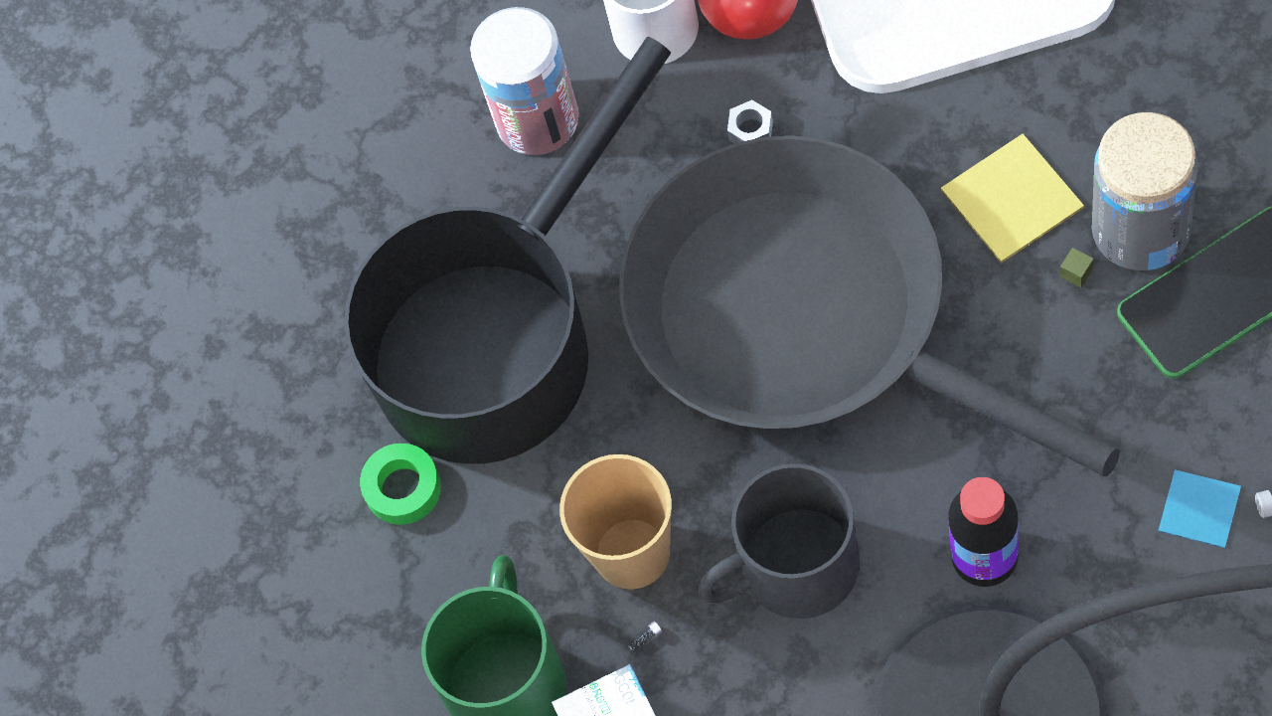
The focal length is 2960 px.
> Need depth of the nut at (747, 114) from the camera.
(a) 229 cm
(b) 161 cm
a
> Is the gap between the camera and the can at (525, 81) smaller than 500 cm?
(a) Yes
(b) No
a
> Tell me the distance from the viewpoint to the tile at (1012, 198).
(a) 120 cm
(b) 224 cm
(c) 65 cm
b
